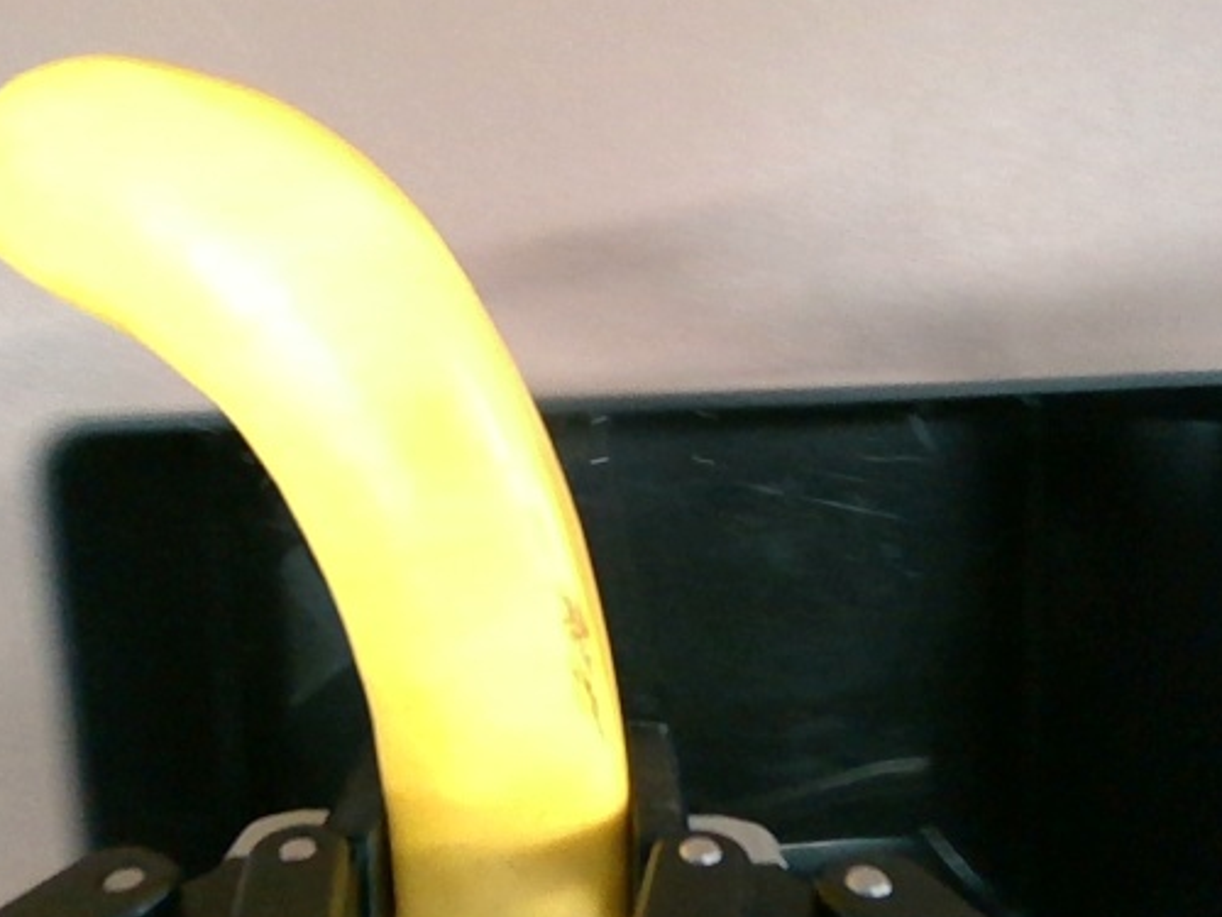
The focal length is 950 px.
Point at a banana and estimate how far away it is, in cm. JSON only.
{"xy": [167, 196], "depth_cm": 10.8}
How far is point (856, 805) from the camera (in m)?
0.36
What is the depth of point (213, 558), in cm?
33.0
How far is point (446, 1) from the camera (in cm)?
31.9
